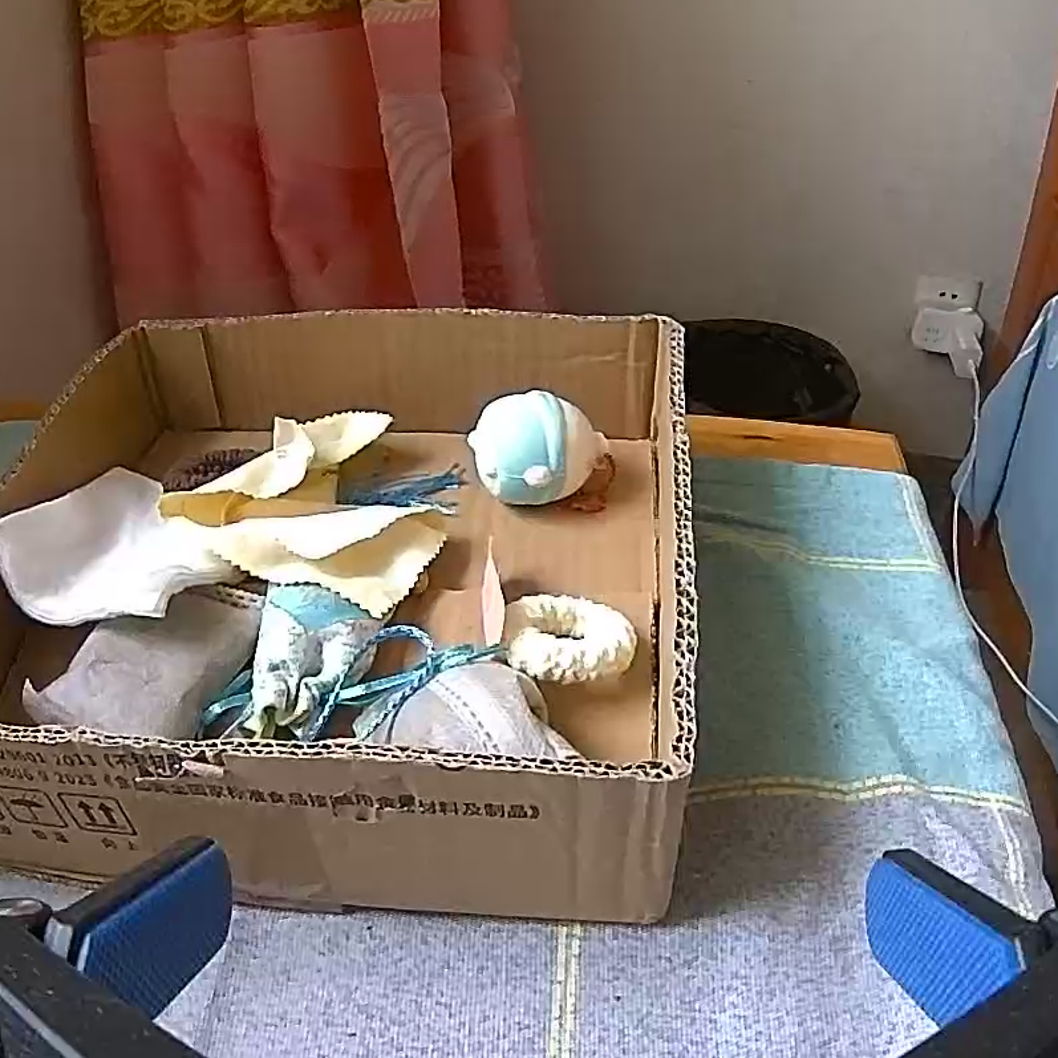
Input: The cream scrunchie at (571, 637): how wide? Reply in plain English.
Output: The cream scrunchie at (571, 637): about 4.5 centimetres.
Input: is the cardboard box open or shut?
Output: open at the top
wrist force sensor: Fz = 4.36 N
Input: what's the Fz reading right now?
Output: Fz is reading 4.36 N.
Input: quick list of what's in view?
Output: A cardboard box holding cloths, pouches, knitted rings and a round blue-and-white toy, plus a curtain, a black bin, a wall socket with a charger and a cloth-covered table.
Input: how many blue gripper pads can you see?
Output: two
